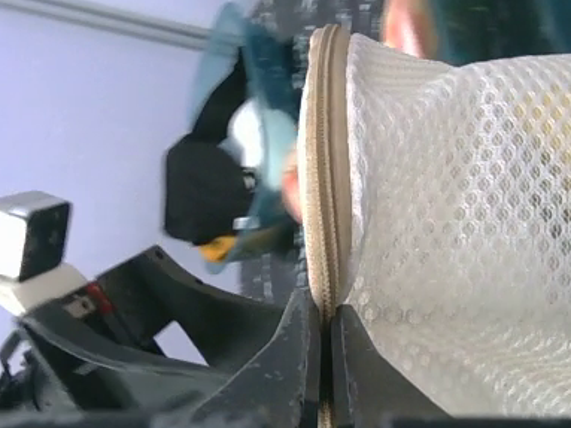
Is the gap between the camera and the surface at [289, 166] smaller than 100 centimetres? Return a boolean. true
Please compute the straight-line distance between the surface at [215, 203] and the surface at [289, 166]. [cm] The vector from the surface at [215, 203] to the surface at [289, 166] has a length of 18.0 centimetres.
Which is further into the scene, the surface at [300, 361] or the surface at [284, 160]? Measured from the camera, the farther of the surface at [300, 361] and the surface at [284, 160] is the surface at [284, 160].
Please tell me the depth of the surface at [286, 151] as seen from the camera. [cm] The surface at [286, 151] appears at a camera distance of 67.0 centimetres.
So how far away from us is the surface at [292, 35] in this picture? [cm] The surface at [292, 35] sits 81.3 centimetres from the camera.
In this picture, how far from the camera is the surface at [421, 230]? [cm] In camera coordinates, the surface at [421, 230] has a depth of 14.3 centimetres.
